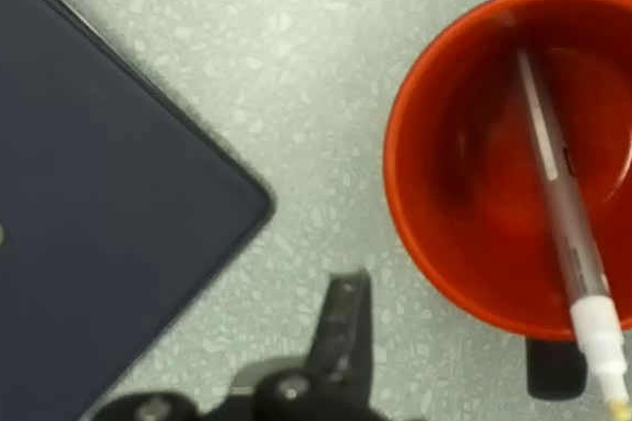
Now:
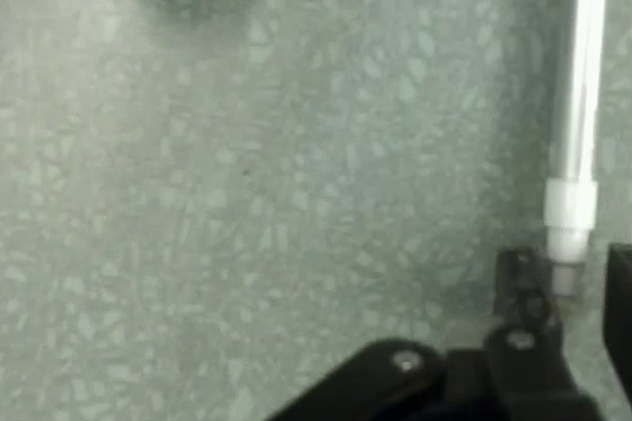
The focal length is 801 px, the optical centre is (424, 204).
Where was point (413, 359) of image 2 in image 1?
on the gripper
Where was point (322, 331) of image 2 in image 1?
out of view
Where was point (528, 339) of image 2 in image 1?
on the gripper
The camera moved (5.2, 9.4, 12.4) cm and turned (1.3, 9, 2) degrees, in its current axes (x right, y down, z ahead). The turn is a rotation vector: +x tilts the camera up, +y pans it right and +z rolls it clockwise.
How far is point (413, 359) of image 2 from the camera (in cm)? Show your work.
In image 1: it moves with the camera, so can't triangulate
Estimated depth ≈ 12.0 cm
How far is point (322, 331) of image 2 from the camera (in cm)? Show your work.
In image 1: out of view, so can't triangulate
Estimated depth ≈ 18.7 cm
